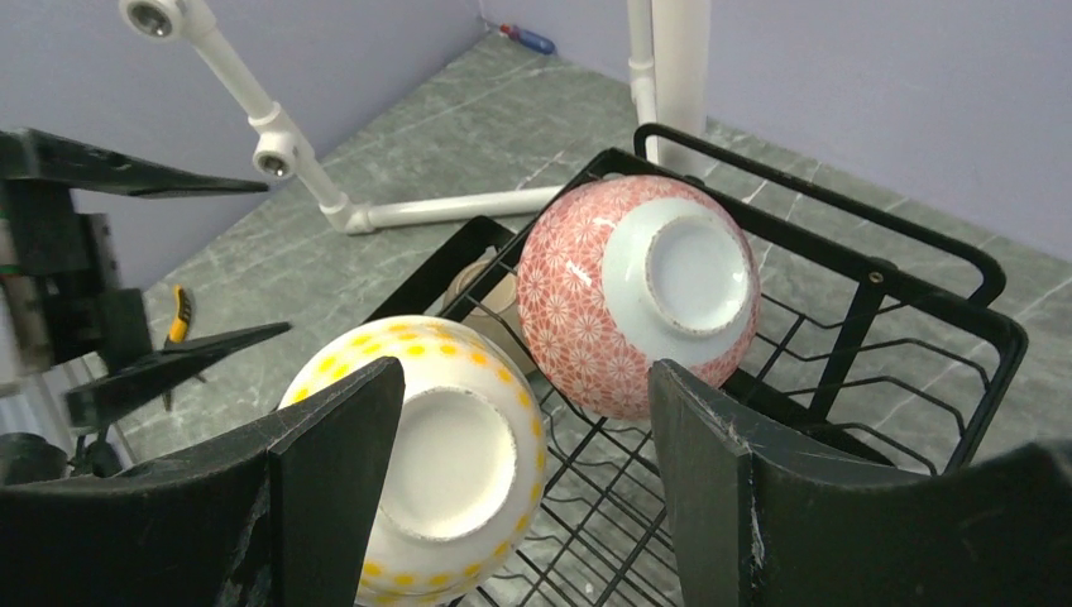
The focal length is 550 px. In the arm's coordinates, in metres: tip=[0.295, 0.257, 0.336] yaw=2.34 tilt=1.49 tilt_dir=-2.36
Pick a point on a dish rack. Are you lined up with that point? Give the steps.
Dish rack: at (593, 559)
Spot straight below the gripper: (622, 571)
Gap right in the picture ~ -0.021 m
Gap up in the picture ~ 0.010 m
Picture right, in the arm's axes = (cos(yaw), sin(yaw)) = (cos(2.34), sin(2.34)) = (-0.696, 0.718)
Picture up, in the arm's axes = (-sin(yaw), cos(yaw)) = (-0.718, -0.696)
Move = gap right * picture right + gap up * picture up = -0.021 * (-0.696, 0.718) + 0.010 * (-0.718, -0.696) = (0.007, -0.022) m
New position = tip + move = (0.295, 0.257) + (0.007, -0.022) = (0.302, 0.235) m
Length of the move = sqrt(0.007**2 + (-0.022)**2) = 0.023 m
Lined up (within 0.02 m)? 0.023 >= 0.02, so no
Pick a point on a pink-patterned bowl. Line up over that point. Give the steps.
Pink-patterned bowl: at (637, 277)
Spot straight below the gripper: (622, 571)
Gap right in the picture ~ 0.033 m
Gap up in the picture ~ 0.056 m
Picture right, in the arm's axes = (cos(yaw), sin(yaw)) = (cos(2.34), sin(2.34)) = (-0.696, 0.718)
Picture up, in the arm's axes = (-sin(yaw), cos(yaw)) = (-0.718, -0.696)
Move = gap right * picture right + gap up * picture up = 0.033 * (-0.696, 0.718) + 0.056 * (-0.718, -0.696) = (-0.063, -0.015) m
New position = tip + move = (0.295, 0.257) + (-0.063, -0.015) = (0.232, 0.242) m
Length of the move = sqrt((-0.063)**2 + (-0.015)**2) = 0.065 m
Lined up already (within 0.02 m)? 0.065 >= 0.02, so no
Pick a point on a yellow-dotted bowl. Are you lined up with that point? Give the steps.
Yellow-dotted bowl: at (463, 486)
Spot straight below the gripper: (622, 571)
Gap right in the picture ~ -0.036 m
Gap up in the picture ~ -0.013 m (measured in the arm's xy plane; from this camera angle, the point appears above the landing spot)
Picture right, in the arm's axes = (cos(yaw), sin(yaw)) = (cos(2.34), sin(2.34)) = (-0.696, 0.718)
Picture up, in the arm's axes = (-sin(yaw), cos(yaw)) = (-0.718, -0.696)
Move = gap right * picture right + gap up * picture up = -0.036 * (-0.696, 0.718) + (-0.013) * (-0.718, -0.696) = (0.034, -0.017) m
New position = tip + move = (0.295, 0.257) + (0.034, -0.017) = (0.329, 0.240) m
Length of the move = sqrt(0.034**2 + (-0.017)**2) = 0.038 m
Lined up (within 0.02 m)? 0.038 >= 0.02, so no
